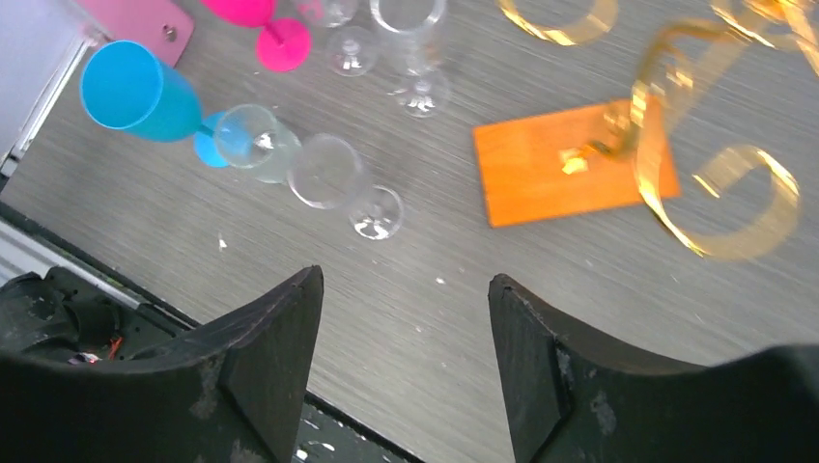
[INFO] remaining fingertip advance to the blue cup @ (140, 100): 30.0 cm
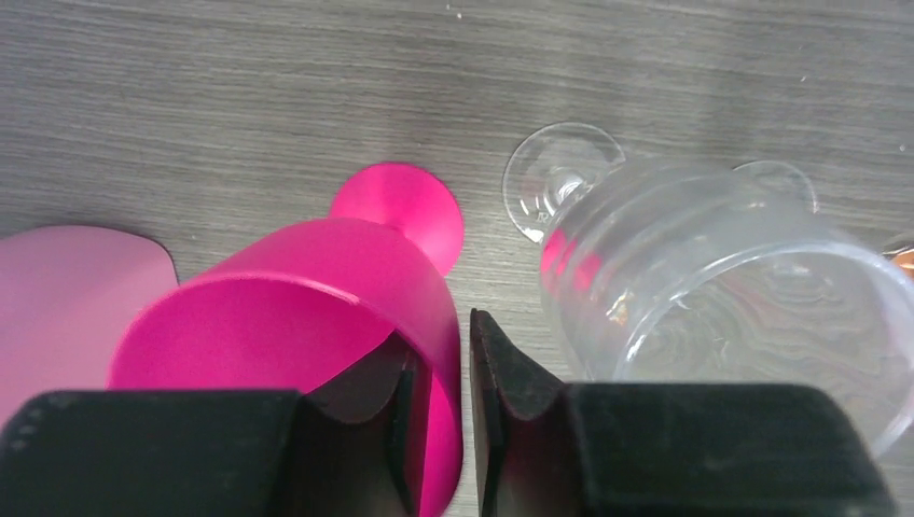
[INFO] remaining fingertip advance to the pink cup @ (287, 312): 1.1 cm
